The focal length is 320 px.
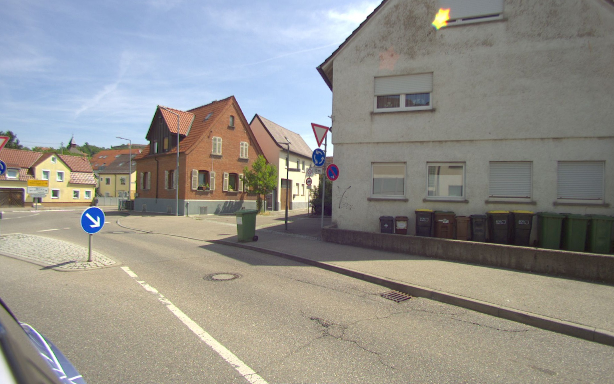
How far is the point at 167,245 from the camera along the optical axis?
1128 cm

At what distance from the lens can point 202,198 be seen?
81.9 ft

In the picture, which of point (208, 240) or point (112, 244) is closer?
point (112, 244)

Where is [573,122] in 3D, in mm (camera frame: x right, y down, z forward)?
(8203, -2012, 9635)

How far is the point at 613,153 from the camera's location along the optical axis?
937 cm

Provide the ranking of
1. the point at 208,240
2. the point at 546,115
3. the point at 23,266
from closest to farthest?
the point at 23,266 < the point at 546,115 < the point at 208,240

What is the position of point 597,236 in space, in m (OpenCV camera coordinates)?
(8.27, 1.23, 8.92)

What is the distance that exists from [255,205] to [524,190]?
71.9 feet

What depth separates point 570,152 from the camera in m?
9.68

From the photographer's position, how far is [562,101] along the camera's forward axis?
9.73m

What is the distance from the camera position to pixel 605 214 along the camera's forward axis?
370 inches

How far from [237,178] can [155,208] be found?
7.36 m

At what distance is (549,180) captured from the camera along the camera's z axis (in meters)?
9.83

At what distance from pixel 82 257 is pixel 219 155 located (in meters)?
18.5

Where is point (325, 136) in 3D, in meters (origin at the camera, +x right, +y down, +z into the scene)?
(0.76, -1.76, 10.63)

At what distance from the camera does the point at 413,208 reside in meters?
11.0

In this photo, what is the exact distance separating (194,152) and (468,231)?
20208mm

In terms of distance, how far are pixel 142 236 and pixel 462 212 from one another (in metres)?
13.0

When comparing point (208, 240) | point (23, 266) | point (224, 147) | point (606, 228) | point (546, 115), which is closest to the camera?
point (23, 266)

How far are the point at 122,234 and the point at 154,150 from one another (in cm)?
1521

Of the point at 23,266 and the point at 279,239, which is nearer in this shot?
the point at 23,266

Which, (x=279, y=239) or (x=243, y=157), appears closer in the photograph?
(x=279, y=239)

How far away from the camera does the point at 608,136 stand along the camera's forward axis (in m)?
9.37
